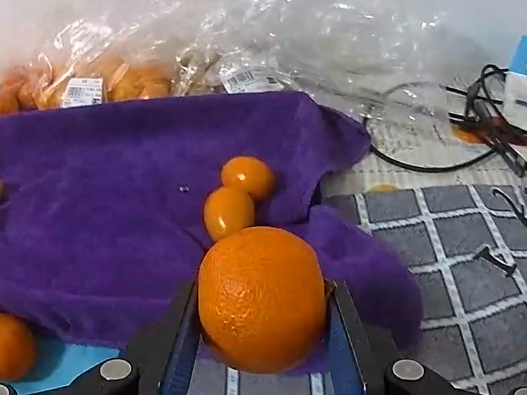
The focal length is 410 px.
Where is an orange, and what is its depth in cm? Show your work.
Pixel: (262, 304)
Opposite edges: (198, 299), (325, 299)
Size in the image = 325 - 198 = 127 px
Physical size ≈ 3.4 cm
Distance = focal length × physical size / size in the image = 410 × 3.4 / 127 = 11.0 cm
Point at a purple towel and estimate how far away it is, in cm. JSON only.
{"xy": [96, 232], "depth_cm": 27.2}
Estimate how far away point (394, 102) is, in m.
0.36
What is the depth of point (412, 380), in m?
0.07
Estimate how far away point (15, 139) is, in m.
0.35
